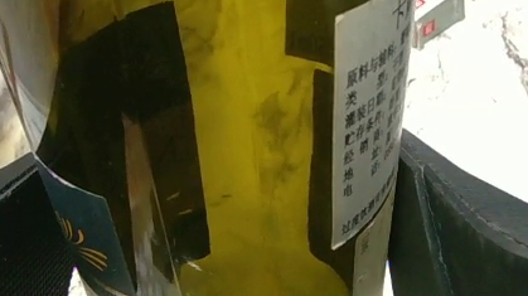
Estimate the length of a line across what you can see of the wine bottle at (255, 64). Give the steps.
True size ~ 6.1 cm
Endpoints: (5, 64), (407, 64)
Size in the image = 407 - 5 = 402 px
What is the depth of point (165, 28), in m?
0.07
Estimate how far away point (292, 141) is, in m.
0.08
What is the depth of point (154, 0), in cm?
6.8
